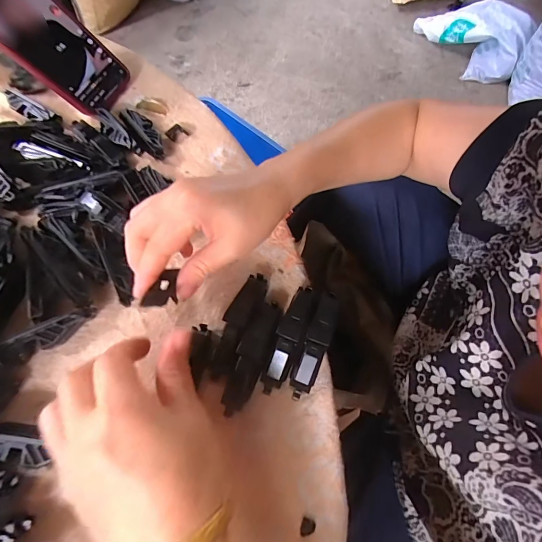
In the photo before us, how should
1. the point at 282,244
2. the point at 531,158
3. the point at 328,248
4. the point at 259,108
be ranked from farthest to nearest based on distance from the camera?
the point at 259,108 → the point at 328,248 → the point at 282,244 → the point at 531,158

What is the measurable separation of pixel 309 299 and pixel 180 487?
0.467 ft

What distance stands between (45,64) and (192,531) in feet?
1.308

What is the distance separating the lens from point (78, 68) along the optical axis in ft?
1.204

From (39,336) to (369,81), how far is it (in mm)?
1533

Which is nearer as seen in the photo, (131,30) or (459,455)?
(459,455)

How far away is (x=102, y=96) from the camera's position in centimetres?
38.8

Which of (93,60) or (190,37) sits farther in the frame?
(190,37)

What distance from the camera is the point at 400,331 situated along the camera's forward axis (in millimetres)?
408

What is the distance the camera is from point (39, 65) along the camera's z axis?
0.348 m

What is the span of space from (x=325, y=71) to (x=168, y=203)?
56.38 inches

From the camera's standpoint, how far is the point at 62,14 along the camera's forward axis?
1.142 feet

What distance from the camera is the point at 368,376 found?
0.660 meters

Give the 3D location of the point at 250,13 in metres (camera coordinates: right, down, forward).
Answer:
(-0.088, -1.094, 1.377)

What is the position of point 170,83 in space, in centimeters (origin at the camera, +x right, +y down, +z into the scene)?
(-11.5, -21.9, 40.3)

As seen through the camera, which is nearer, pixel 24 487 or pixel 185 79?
pixel 24 487

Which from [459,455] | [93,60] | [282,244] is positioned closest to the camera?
[459,455]

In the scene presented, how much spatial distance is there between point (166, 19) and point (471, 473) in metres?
1.744

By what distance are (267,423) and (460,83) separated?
1885mm

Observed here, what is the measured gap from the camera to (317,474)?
260 mm

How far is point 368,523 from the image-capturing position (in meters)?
0.448

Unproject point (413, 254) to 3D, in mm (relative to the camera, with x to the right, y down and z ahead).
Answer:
(192, -23, 451)

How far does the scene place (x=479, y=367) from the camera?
279mm
